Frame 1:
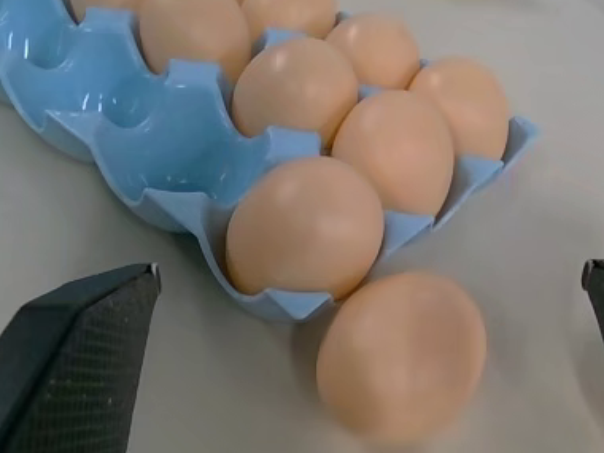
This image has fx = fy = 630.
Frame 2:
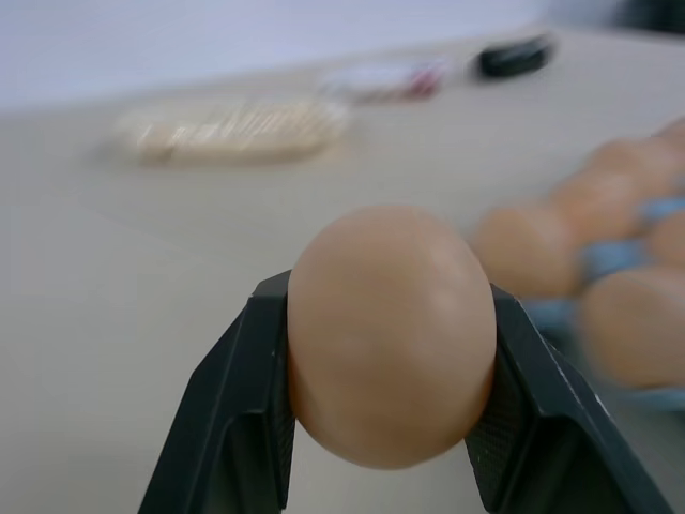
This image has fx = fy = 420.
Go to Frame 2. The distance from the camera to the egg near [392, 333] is 6.2 cm.
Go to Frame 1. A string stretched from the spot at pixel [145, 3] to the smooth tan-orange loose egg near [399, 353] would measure 17.7 cm.
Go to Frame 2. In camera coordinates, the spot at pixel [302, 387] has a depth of 6.7 cm.
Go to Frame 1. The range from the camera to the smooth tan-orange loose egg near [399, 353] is 14.3 cm.
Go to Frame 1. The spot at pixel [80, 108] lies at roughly 23.4 cm from the camera.
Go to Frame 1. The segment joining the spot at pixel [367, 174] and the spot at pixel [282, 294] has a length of 6.0 cm.
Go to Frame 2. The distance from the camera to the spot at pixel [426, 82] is 46.6 cm.
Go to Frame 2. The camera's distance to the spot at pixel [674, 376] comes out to 11.5 cm.
